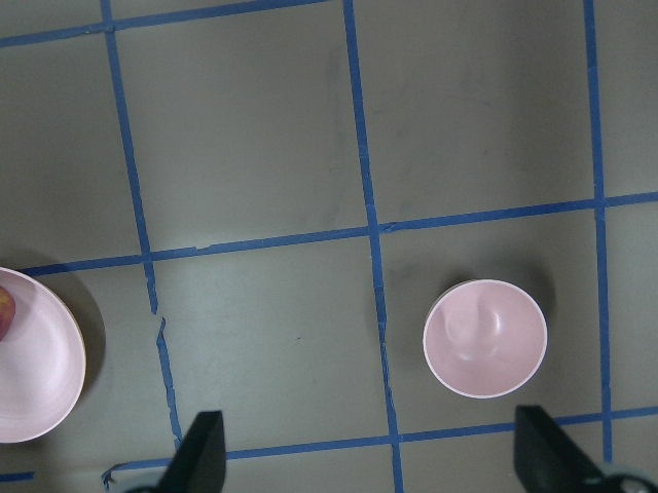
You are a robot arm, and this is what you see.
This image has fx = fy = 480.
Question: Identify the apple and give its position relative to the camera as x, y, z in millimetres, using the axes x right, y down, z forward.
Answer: (-335, 60, 493)

